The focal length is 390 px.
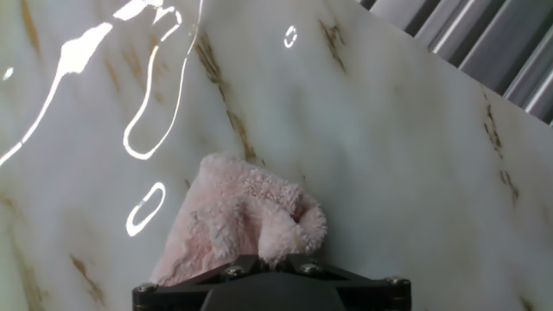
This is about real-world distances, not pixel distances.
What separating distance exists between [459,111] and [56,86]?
302 millimetres

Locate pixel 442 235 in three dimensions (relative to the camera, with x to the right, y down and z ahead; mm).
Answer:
(115, 59, 276)

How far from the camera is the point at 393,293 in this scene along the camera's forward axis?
0.12 m

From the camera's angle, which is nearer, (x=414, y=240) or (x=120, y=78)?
(x=414, y=240)

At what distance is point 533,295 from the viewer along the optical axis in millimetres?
269

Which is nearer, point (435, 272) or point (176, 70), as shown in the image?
point (435, 272)

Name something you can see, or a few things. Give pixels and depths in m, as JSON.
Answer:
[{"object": "table", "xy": [390, 155], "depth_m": 0.283}, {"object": "cloth", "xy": [238, 215], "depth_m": 0.196}]

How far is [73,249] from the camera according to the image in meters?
0.29

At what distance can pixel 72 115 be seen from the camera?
0.978 feet

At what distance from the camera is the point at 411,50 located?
0.29 m

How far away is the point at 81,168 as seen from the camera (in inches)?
11.59

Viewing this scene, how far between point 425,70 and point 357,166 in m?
0.09

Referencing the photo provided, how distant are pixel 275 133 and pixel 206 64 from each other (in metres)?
0.07

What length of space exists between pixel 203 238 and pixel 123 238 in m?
0.13

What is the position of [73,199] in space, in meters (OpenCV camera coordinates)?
(-0.154, 0.035, 0.293)

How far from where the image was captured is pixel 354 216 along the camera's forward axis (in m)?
0.28

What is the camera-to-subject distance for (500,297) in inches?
10.64
